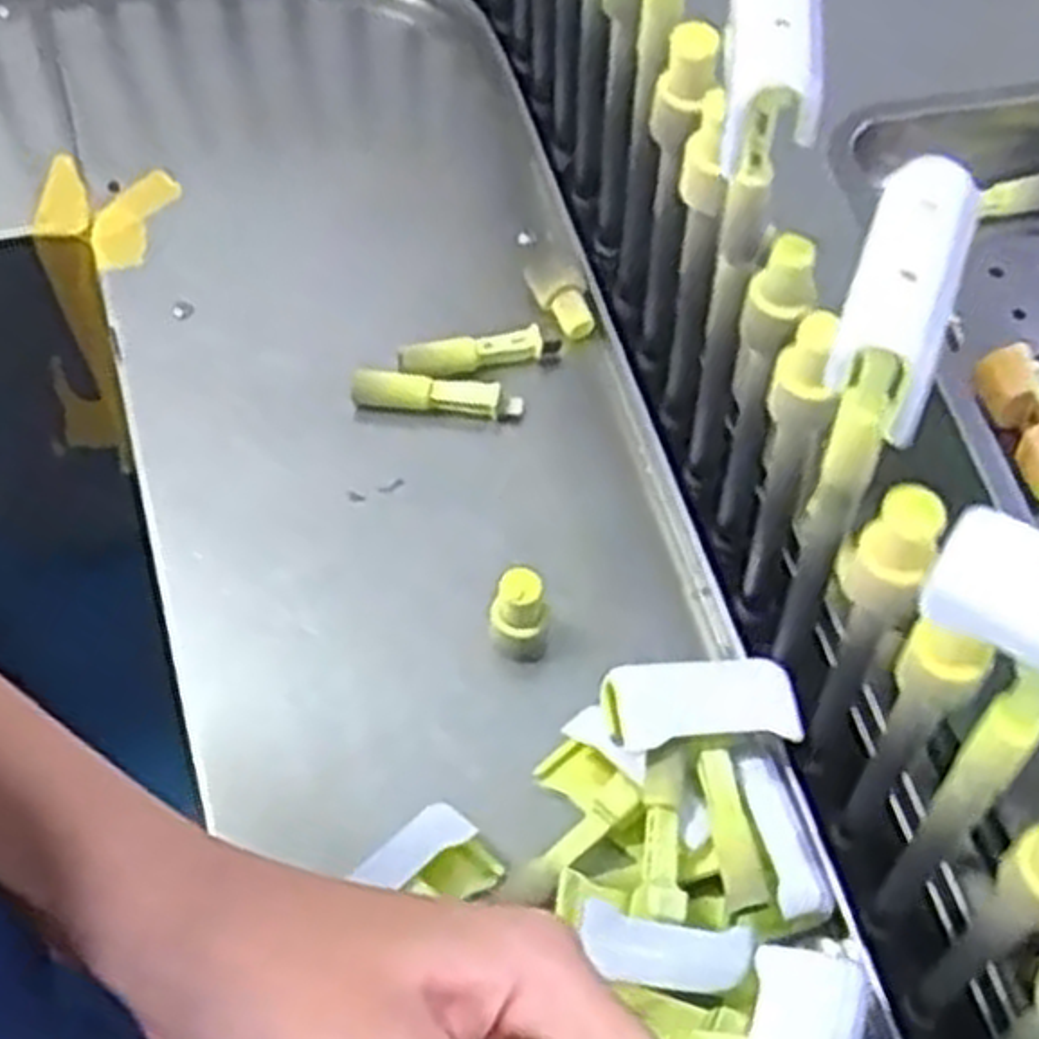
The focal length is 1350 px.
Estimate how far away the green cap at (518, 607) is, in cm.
58.6
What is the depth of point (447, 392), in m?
0.648
